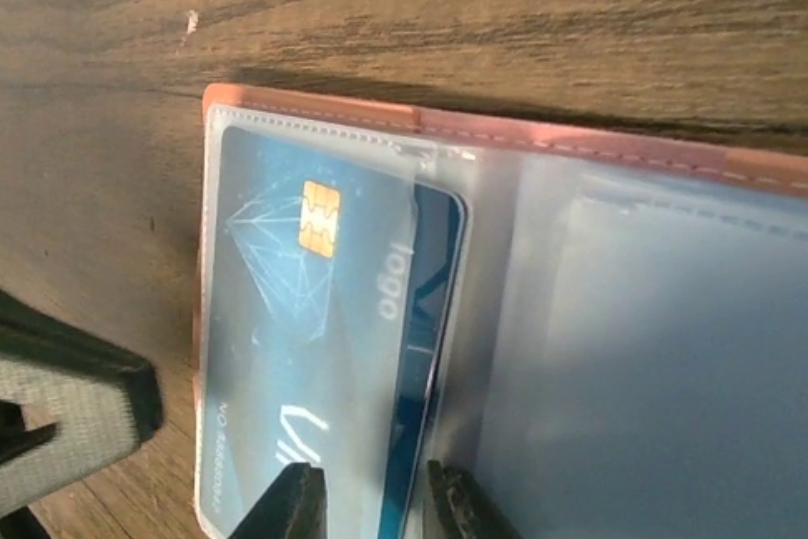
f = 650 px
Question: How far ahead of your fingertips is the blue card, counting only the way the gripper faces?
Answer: About 2.1 cm

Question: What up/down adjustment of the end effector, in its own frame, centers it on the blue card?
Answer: Up by 3.1 cm

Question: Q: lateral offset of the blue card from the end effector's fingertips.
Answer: Left by 0.6 cm

